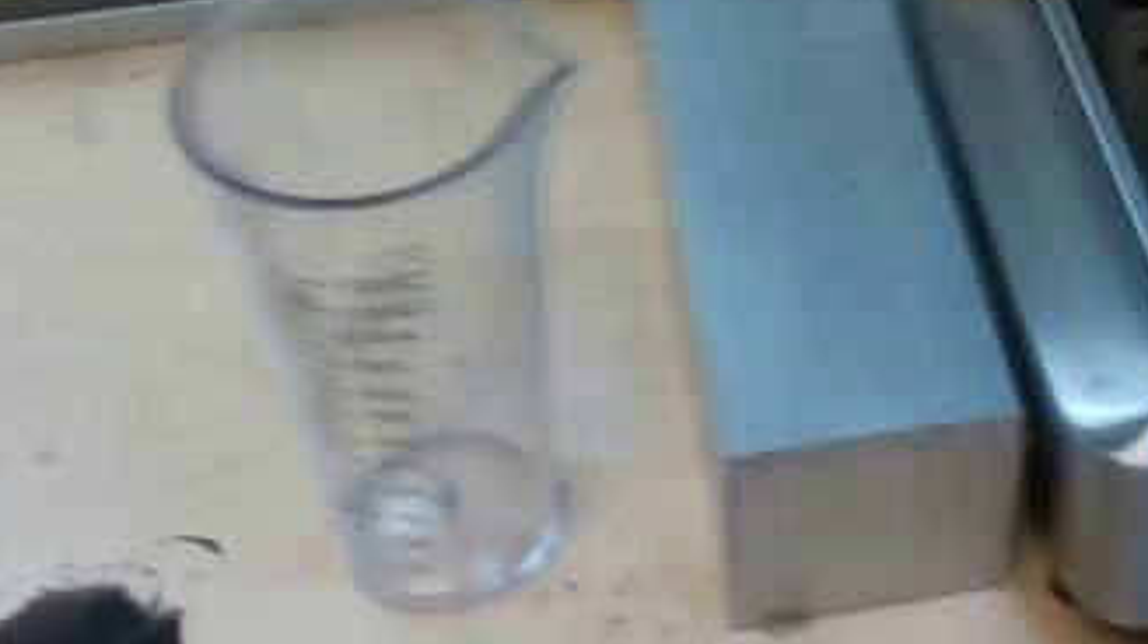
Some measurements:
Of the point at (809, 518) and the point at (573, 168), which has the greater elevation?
point at (809, 518)
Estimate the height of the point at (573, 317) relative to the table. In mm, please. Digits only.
0
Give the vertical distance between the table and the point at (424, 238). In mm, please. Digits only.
101
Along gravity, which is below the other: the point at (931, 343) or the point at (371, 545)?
point at (371, 545)
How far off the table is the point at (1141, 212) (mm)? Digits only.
56
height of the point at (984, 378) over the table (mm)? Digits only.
51
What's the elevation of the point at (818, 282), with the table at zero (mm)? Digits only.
51
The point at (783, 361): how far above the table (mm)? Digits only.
50
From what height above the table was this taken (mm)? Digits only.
328
